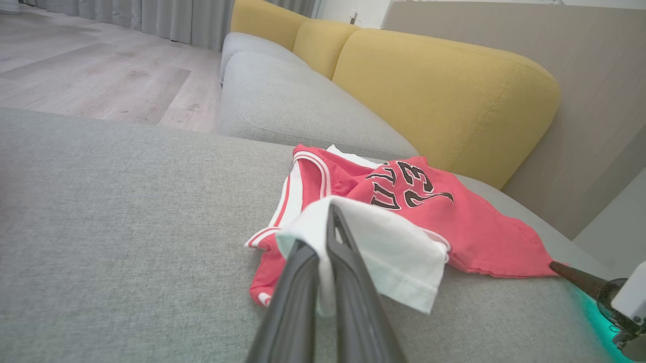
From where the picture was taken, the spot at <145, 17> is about 258.1 cm away.
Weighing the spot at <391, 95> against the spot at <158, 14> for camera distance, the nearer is the spot at <391, 95>.
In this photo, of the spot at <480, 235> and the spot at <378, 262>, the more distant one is the spot at <480, 235>.
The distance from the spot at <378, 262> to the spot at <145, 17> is 370.9 cm.
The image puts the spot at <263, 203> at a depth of 23.0 cm.
